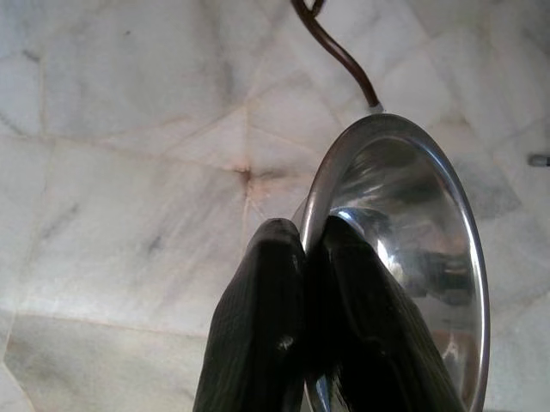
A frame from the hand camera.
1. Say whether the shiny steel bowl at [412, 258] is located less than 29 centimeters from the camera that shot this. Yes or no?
Yes
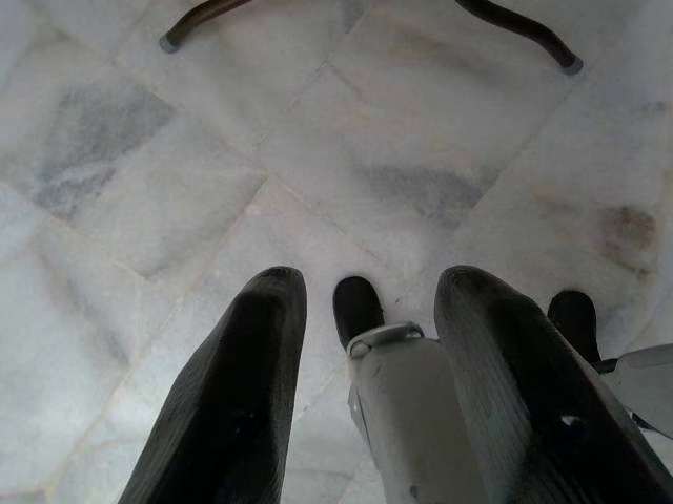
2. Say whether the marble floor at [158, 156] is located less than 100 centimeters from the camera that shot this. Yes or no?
Yes
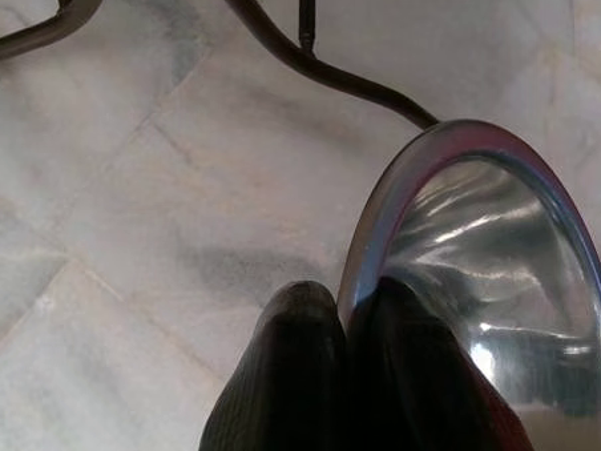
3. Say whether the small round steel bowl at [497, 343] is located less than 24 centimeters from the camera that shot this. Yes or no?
Yes
